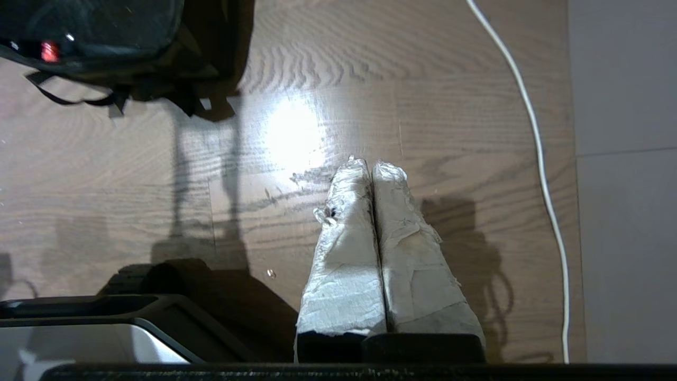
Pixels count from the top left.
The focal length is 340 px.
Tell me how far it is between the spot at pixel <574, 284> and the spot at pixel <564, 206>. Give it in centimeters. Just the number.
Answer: 13.1
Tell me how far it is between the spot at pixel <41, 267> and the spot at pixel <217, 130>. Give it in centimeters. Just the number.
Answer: 40.3
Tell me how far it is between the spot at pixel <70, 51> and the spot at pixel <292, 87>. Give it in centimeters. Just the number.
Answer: 29.0
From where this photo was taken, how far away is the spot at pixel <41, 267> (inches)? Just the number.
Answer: 23.5
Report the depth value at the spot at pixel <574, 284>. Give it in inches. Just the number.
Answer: 21.9
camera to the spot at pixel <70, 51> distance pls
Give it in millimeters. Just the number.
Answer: 417
